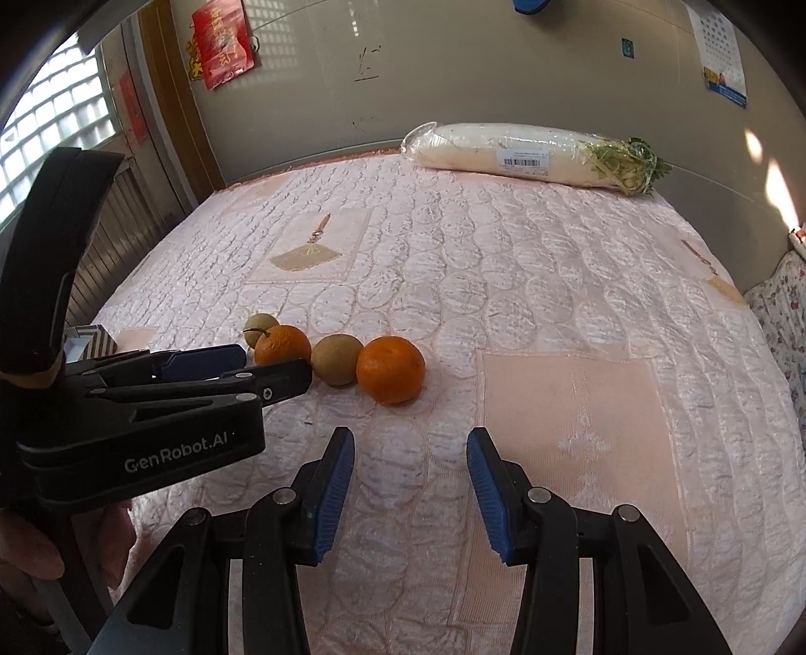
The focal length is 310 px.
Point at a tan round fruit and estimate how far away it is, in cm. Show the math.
Position in the image: (334, 357)
Edges: (329, 384), (341, 334)
Size in the image = √((341 - 329)² + (384 - 334)²) = 51 px
Real size ≈ 2.7 cm
Distance = focal length × real size / size in the image = 310 × 2.7 / 51 = 16.4 cm
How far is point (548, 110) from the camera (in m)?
0.44
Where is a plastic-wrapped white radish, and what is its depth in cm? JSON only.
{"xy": [496, 148], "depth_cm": 28.2}
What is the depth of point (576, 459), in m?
0.12
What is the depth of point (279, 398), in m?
0.13
